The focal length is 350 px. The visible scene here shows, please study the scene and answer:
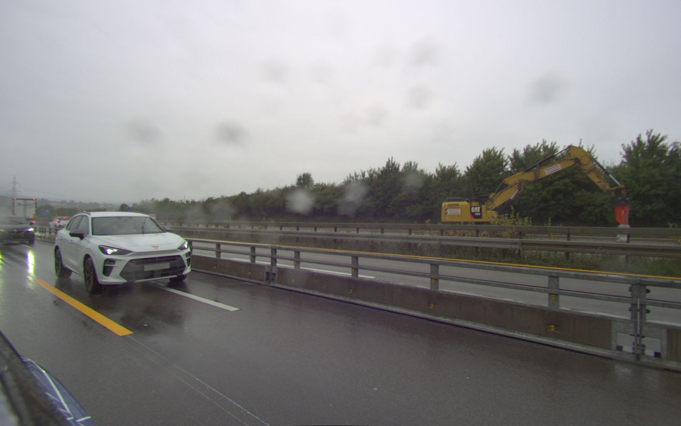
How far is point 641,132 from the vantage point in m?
28.3

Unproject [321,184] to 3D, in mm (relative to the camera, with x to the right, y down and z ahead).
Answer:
(-2157, -4359, 57459)

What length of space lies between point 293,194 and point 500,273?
4939 cm

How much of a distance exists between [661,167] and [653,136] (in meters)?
2.42

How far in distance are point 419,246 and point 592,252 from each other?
5.74 meters

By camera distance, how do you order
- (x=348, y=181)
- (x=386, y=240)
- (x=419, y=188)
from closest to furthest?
(x=386, y=240) < (x=419, y=188) < (x=348, y=181)

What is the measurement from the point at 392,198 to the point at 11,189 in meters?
51.6

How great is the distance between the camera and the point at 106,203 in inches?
1568

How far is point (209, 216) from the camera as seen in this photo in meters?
77.8

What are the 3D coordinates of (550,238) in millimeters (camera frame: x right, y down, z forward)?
(6635, 799, 10916)

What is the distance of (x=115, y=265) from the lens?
23.2 feet

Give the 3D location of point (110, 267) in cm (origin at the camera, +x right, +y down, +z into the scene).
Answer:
(-443, 106, 697)

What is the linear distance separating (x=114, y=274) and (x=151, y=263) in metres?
0.69

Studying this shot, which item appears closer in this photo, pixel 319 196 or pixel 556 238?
pixel 556 238

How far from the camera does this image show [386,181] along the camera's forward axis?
145ft

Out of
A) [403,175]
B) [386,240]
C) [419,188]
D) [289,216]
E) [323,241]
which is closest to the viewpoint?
[386,240]

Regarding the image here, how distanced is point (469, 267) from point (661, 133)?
1119 inches

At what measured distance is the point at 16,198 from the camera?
160 feet

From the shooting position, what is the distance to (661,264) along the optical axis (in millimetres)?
9131

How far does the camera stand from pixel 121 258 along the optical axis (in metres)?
7.11

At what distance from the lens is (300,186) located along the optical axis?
57.1 m

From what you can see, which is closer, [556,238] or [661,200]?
[556,238]

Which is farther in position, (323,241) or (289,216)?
(289,216)
